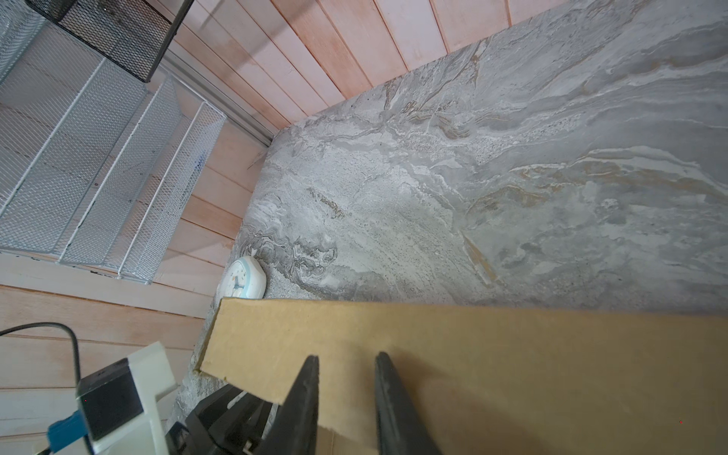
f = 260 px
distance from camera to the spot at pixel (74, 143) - 0.429 meters.
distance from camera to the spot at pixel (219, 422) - 0.189 meters.
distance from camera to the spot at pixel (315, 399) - 0.078 meters.
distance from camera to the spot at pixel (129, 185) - 0.482 meters.
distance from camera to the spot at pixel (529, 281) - 0.207 meters.
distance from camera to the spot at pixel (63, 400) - 0.445 meters.
